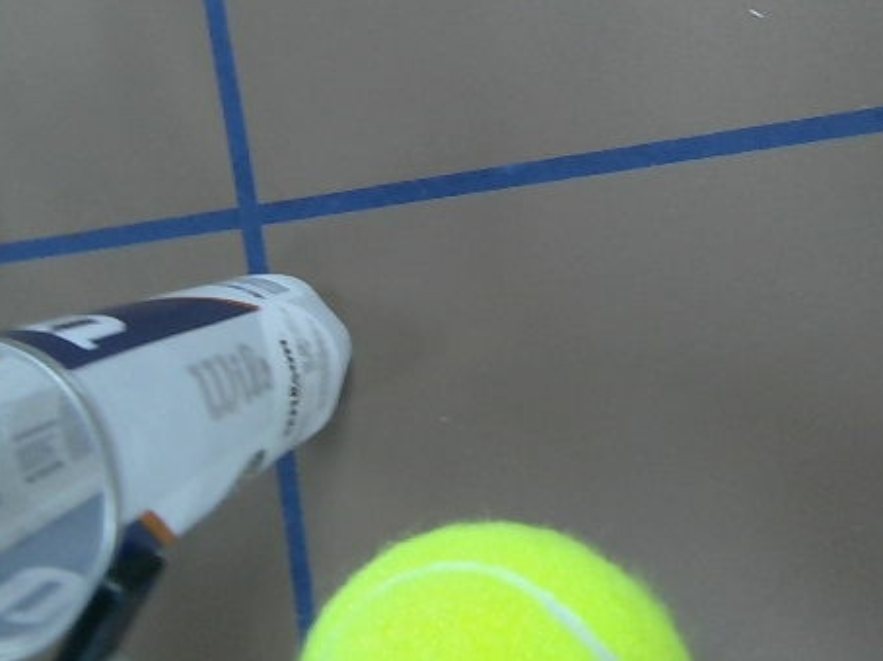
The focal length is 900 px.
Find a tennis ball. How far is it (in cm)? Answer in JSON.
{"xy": [473, 607], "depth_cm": 13.7}
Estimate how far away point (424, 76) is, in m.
0.40
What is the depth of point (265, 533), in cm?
42.7
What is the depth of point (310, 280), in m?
0.42
